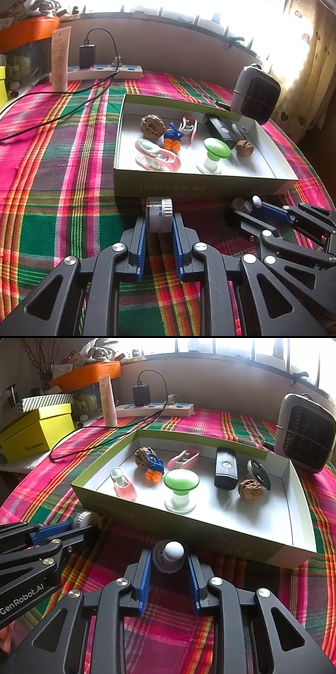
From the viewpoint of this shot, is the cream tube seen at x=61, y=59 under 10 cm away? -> no
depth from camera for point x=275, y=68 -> roughly 52.2 cm
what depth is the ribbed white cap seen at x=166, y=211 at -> roughly 10.6 cm
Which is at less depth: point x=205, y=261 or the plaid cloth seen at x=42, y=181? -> point x=205, y=261
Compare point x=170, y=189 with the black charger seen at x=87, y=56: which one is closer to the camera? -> point x=170, y=189
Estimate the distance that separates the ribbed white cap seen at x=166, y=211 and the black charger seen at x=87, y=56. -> roughly 42.8 cm
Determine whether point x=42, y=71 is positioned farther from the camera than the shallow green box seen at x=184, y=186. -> yes
